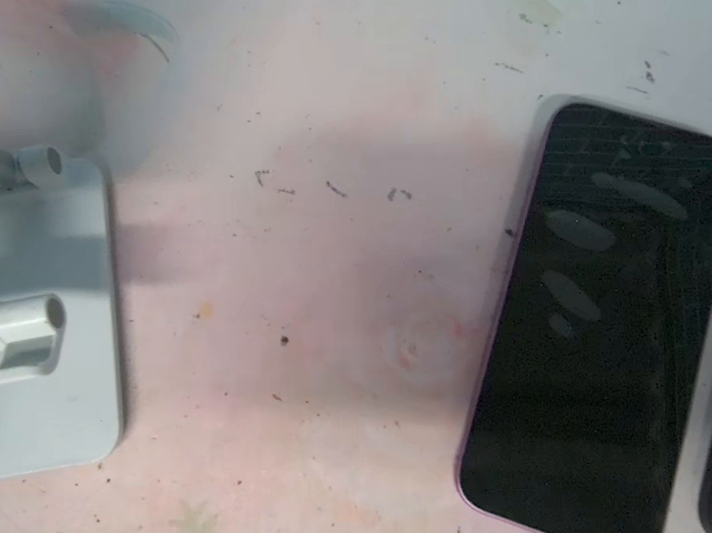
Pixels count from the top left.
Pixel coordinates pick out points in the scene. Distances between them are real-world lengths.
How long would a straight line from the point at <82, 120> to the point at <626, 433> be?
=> approx 240mm
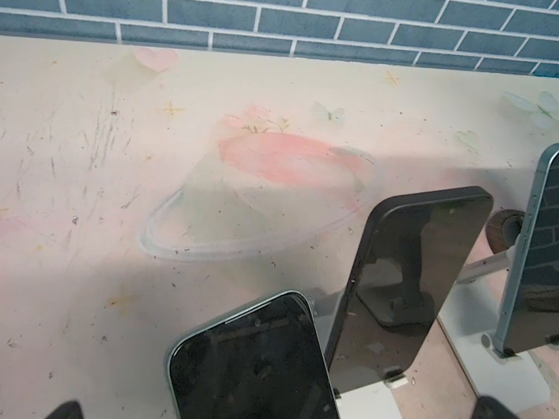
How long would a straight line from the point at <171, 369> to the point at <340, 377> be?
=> approx 131mm
